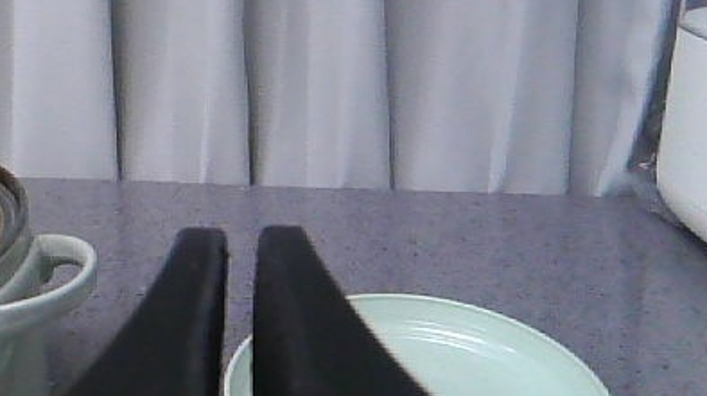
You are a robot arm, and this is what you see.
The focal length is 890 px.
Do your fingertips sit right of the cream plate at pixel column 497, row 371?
no
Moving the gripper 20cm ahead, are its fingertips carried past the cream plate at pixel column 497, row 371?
no
